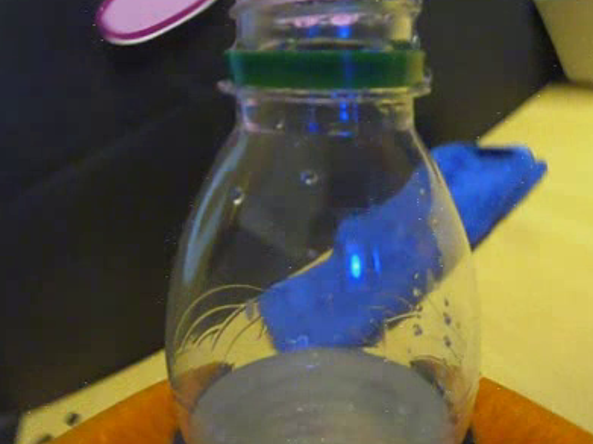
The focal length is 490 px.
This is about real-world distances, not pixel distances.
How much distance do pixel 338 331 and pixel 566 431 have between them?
0.215 ft

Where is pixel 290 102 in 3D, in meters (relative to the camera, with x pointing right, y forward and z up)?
(-0.001, 0.081, 0.023)

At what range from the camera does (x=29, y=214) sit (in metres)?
0.38

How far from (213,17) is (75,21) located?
0.389ft

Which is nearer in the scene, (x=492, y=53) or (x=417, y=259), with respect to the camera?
(x=417, y=259)

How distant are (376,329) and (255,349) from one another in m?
0.02

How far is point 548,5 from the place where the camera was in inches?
19.08

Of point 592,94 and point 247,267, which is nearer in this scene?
point 247,267

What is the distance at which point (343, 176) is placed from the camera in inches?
3.26

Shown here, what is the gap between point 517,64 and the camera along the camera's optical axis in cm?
52.4

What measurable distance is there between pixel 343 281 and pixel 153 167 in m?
0.36

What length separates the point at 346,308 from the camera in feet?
0.27

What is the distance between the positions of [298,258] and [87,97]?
1.149 feet

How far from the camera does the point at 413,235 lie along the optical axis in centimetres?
8.4

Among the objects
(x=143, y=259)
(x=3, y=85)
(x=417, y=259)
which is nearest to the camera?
(x=417, y=259)

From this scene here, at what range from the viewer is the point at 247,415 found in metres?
0.09

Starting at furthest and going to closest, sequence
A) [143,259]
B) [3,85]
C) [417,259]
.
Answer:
[143,259] → [3,85] → [417,259]

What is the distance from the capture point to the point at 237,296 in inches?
3.39

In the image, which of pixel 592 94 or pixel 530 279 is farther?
pixel 592 94

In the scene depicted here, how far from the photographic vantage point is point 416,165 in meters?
0.09

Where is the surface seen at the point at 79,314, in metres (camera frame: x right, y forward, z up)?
(-0.213, 0.442, -0.111)

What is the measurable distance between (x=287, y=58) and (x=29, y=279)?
42.5 cm

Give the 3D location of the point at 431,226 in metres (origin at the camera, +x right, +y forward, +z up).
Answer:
(0.024, 0.086, -0.001)
